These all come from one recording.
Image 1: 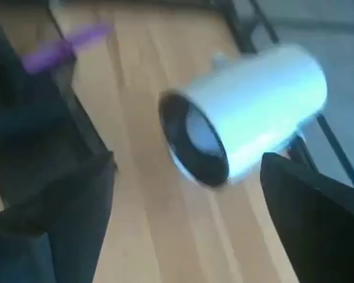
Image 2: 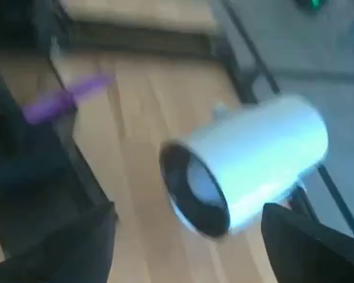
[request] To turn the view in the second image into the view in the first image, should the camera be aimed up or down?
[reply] down
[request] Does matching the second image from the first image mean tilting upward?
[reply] yes
